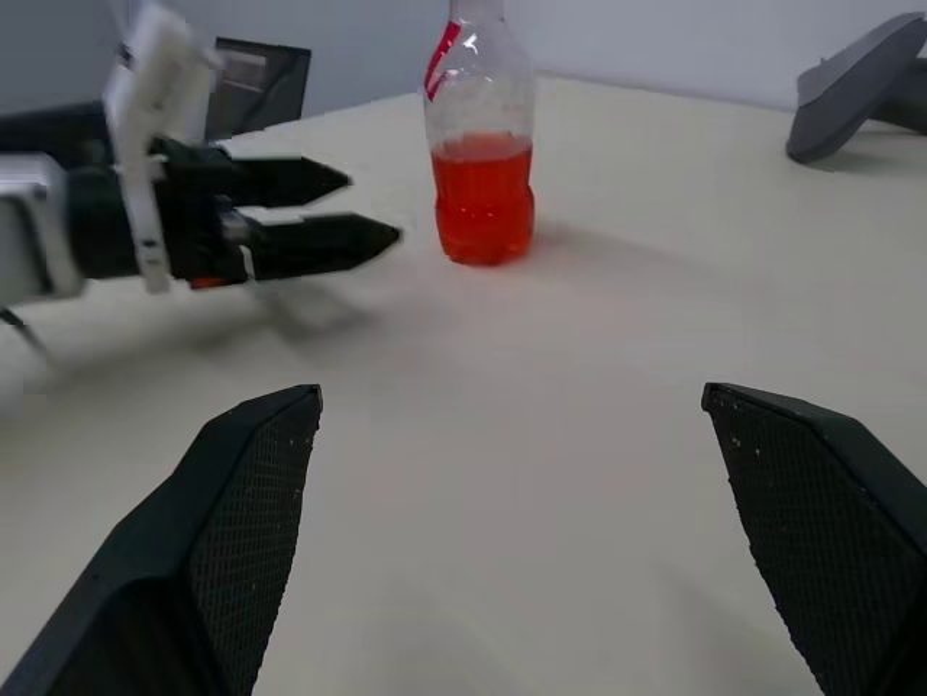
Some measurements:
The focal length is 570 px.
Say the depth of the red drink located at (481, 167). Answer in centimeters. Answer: It's roughly 31.1 centimeters from the lens.
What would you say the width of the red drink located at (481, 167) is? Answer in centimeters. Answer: My estimate is 5.7 centimeters.
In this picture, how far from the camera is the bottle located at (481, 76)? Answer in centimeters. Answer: I'd estimate 29.1 centimeters.
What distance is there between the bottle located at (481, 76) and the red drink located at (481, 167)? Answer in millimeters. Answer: roughly 45 millimeters
